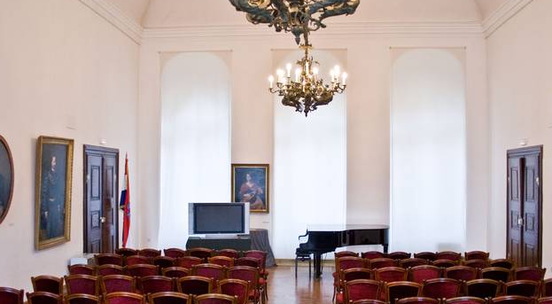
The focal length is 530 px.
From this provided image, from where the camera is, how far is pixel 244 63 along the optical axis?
1526 cm

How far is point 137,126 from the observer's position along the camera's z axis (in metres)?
15.3

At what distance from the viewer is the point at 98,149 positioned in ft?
40.7

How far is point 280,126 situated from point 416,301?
1024 centimetres

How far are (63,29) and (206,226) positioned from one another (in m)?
5.48

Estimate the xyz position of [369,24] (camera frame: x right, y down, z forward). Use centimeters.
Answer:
(264, -358, 1495)

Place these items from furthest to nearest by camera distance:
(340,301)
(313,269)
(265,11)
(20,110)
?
(313,269) > (20,110) > (340,301) > (265,11)

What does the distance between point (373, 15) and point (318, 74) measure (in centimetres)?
226

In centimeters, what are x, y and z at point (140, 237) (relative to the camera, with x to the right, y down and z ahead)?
(-388, 246, 1516)

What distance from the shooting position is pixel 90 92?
12.1 meters

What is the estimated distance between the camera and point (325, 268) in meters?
13.8

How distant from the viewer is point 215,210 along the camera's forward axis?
42.9ft

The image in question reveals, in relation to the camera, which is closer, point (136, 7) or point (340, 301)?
point (340, 301)

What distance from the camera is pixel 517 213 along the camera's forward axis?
1220 centimetres

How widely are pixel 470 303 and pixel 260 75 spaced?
1062cm

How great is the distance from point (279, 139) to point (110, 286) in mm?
9125

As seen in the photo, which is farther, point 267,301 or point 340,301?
point 267,301

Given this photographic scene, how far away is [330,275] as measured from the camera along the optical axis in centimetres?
1264

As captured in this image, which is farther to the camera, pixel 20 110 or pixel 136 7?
pixel 136 7

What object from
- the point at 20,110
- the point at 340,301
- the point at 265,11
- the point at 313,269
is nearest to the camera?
the point at 265,11

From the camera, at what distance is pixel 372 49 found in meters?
15.0

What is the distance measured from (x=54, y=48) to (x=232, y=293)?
21.5 feet

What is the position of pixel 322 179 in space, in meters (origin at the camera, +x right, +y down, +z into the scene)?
(1.35, 0.80, 15.44)
